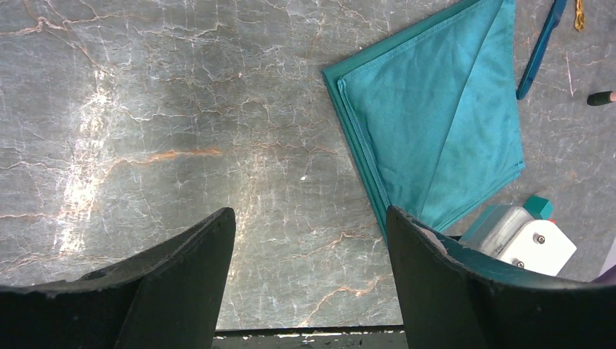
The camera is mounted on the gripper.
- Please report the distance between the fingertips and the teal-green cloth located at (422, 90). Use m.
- About 0.241 m straight-line.
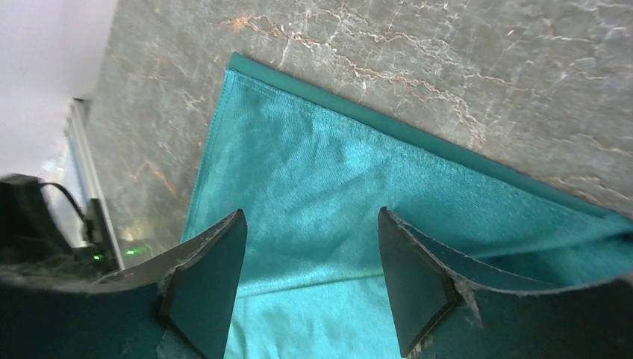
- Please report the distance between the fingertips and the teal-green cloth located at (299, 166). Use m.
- About 0.057 m straight-line.
